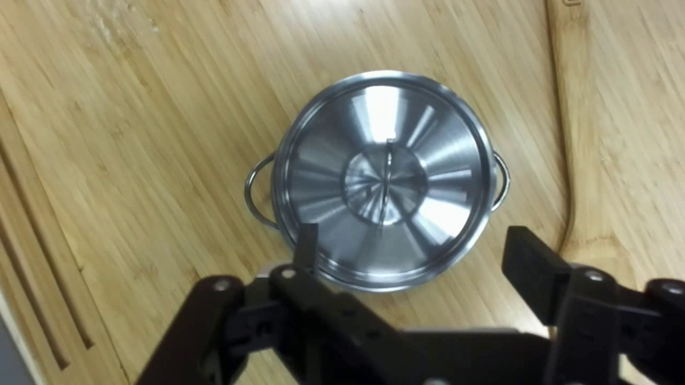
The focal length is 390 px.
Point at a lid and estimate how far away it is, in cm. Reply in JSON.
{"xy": [383, 172], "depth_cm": 21.0}
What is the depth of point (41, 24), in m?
0.264
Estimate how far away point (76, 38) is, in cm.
26.5
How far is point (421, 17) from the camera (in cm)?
25.8
